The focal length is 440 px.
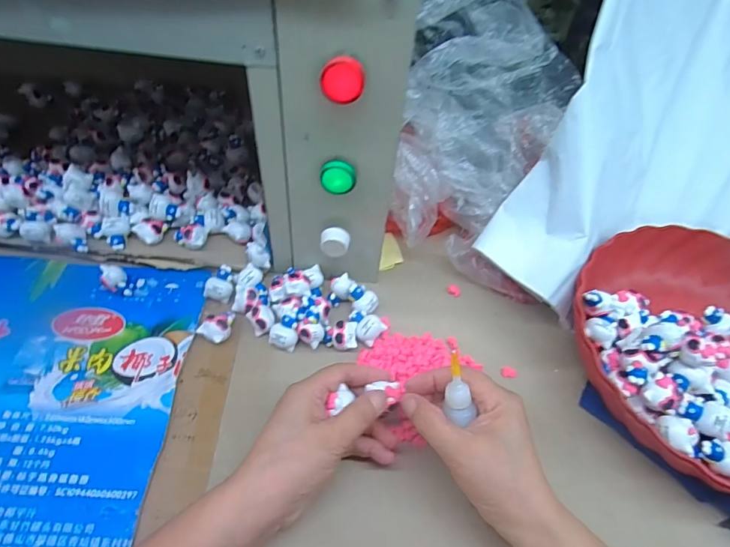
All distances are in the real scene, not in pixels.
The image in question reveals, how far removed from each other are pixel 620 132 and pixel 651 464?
298 mm

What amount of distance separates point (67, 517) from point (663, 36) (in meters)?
0.683

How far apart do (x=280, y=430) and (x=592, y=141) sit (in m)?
0.362

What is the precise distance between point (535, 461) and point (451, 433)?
55mm

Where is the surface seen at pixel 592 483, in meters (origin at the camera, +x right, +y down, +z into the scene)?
(0.174, 0.162, 0.345)

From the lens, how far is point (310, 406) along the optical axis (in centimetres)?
29.6

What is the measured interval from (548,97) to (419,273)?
23.4cm

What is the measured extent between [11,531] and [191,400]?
5.45 inches

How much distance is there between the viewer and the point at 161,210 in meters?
0.433

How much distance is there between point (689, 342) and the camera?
1.162 feet

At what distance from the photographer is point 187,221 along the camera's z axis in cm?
44.7

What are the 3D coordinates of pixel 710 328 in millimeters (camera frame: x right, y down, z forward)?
(317, 51, 416)

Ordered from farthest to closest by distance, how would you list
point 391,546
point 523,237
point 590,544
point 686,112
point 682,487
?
point 686,112, point 523,237, point 682,487, point 391,546, point 590,544

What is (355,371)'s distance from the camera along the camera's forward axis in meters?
0.330

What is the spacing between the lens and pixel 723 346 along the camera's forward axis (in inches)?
15.67

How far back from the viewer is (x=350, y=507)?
0.313 meters

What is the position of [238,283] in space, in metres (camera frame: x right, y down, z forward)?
(-0.122, 0.010, 0.421)

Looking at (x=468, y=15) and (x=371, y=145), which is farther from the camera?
(x=468, y=15)

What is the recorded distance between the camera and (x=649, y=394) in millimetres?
345

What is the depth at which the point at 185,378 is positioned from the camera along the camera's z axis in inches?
14.65

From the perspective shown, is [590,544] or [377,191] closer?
[590,544]

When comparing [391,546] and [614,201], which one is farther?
[614,201]

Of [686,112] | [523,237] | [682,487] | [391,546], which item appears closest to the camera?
[391,546]
